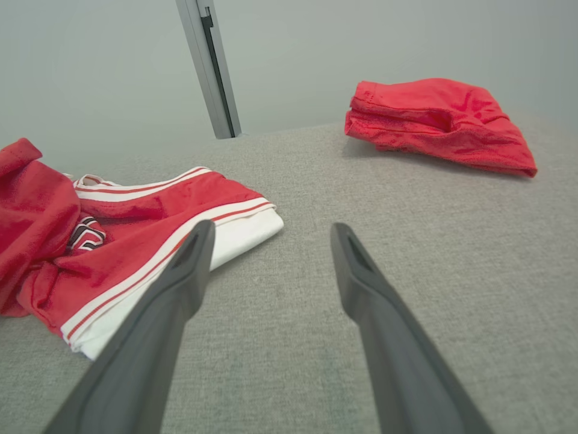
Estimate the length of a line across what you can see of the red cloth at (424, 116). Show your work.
Real size ≈ 14.3 cm
Endpoints: (350, 103), (522, 135)
Size in the image = sqrt((522 - 350)^2 + (135 - 103)^2) = 175 px
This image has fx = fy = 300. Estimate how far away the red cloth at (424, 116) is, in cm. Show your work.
Depth = focal length * real size / size in the image = 300 * 14.3 / 175 = 24.5 cm
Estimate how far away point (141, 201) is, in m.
0.238
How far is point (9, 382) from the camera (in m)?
0.159
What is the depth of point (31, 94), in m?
0.634
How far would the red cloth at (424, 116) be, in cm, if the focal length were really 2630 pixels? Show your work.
Depth = focal length * real size / size in the image = 2630 * 14.3 / 175 = 214.9 cm
